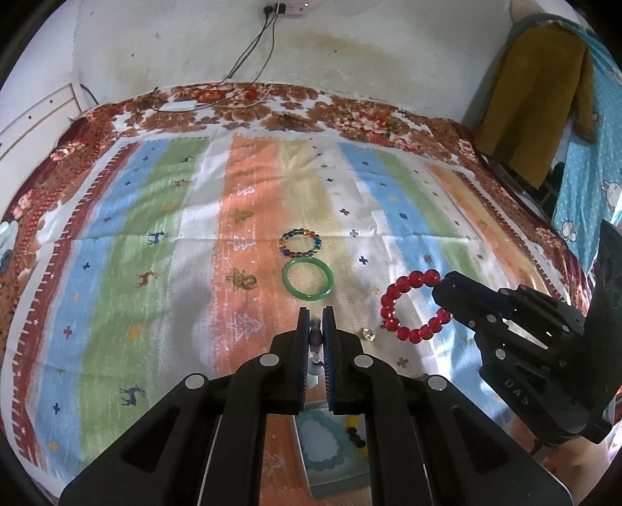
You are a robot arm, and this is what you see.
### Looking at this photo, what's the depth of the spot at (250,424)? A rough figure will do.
5 cm.

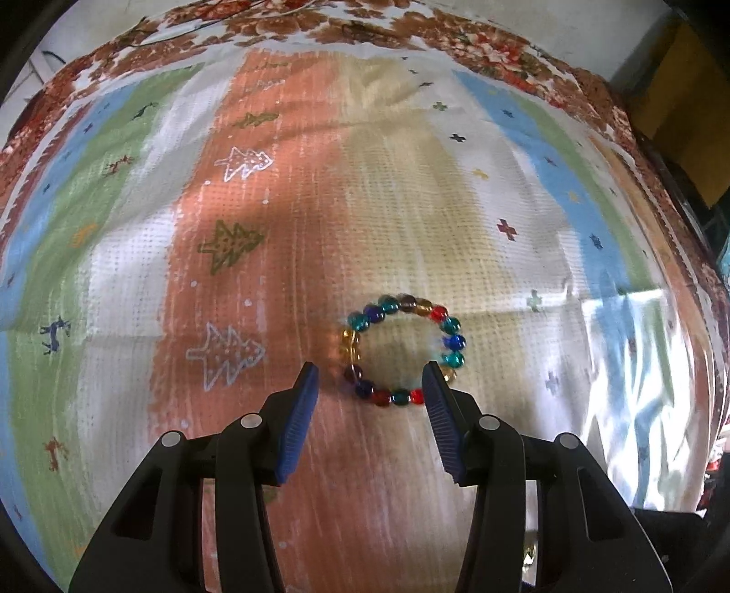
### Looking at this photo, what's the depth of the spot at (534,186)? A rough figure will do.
22 cm.

